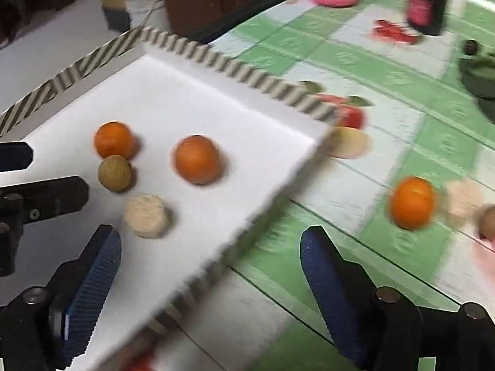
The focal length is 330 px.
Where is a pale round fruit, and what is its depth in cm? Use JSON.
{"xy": [113, 174], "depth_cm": 21.2}
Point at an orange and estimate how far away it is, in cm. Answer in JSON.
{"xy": [413, 198], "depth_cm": 16.3}
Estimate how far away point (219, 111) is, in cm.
26.8
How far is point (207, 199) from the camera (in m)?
0.21
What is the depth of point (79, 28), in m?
2.57
